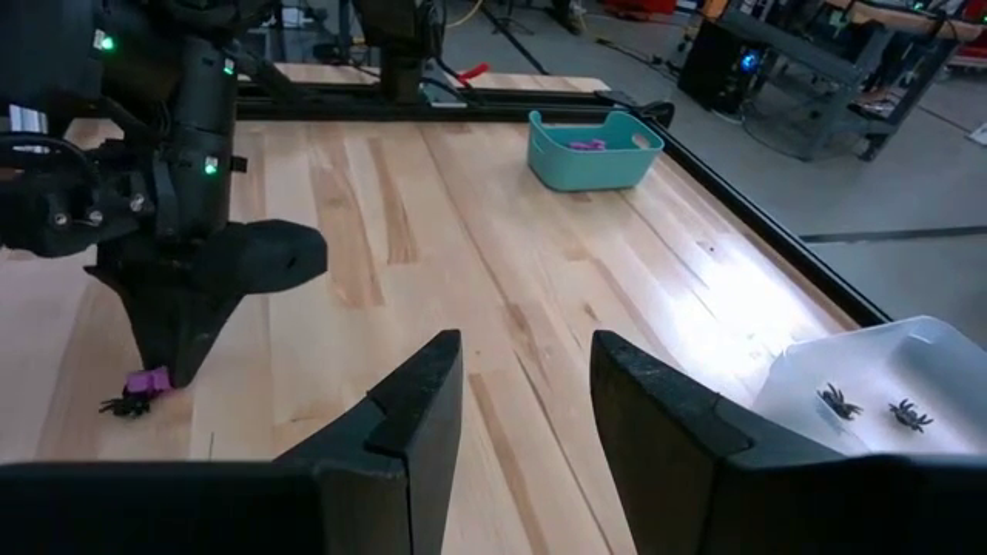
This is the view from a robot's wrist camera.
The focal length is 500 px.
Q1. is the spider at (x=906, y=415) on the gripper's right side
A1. Yes.

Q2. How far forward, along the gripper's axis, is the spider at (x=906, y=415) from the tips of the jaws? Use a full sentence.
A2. The approach depth from the fingertips to the spider at (x=906, y=415) is about 23.7 cm.

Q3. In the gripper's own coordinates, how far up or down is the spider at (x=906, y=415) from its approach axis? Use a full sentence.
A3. The TCP, moving up or down in the gripper's own frame to center on the spider at (x=906, y=415), needs to go 19.0 cm down.

